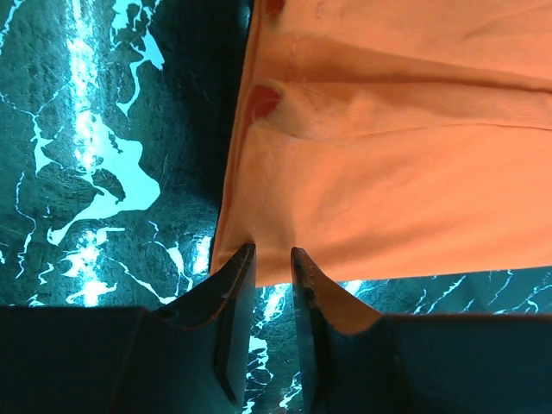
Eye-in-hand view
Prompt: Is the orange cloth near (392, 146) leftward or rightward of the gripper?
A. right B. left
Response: A

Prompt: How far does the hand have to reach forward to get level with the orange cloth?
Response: 0.9 in

